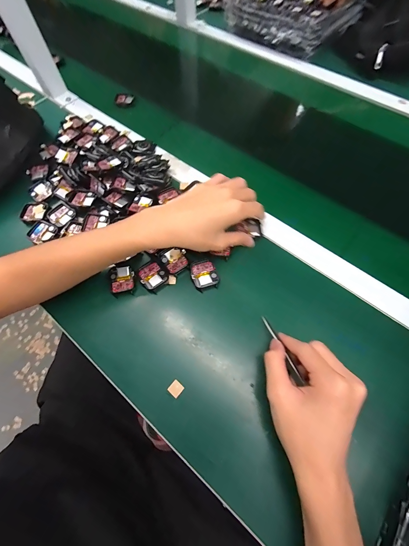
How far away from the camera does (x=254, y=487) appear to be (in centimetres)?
26.0

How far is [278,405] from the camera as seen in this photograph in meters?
0.244

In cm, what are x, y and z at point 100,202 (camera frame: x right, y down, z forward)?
(-17.2, -11.6, 40.4)

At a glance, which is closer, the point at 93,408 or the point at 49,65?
the point at 93,408

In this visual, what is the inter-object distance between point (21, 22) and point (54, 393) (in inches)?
27.59

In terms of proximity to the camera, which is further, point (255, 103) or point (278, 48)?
point (255, 103)

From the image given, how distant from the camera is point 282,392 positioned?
243 mm

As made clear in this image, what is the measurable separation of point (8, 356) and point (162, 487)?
99.4 centimetres

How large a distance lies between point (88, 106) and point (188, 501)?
80.4 cm

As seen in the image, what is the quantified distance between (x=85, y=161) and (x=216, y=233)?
0.298 meters

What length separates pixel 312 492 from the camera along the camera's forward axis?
0.717 ft

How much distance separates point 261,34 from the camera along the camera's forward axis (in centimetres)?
62.3

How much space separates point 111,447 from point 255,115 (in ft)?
3.130

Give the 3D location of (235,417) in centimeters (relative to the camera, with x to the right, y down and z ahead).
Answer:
(3.7, 17.2, 29.0)

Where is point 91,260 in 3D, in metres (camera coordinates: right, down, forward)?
(-0.139, -0.016, 0.300)

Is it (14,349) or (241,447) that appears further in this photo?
(14,349)

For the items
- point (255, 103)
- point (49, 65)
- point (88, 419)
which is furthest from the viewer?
point (255, 103)

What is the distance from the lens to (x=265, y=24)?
1.969 feet

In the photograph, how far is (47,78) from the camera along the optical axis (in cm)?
52.4

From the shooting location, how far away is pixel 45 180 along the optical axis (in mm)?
440

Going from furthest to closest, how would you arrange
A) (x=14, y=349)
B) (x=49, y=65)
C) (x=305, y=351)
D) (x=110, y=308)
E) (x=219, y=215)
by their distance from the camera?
(x=14, y=349)
(x=49, y=65)
(x=110, y=308)
(x=219, y=215)
(x=305, y=351)

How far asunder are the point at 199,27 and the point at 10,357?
138.3 cm

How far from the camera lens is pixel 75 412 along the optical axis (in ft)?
1.407
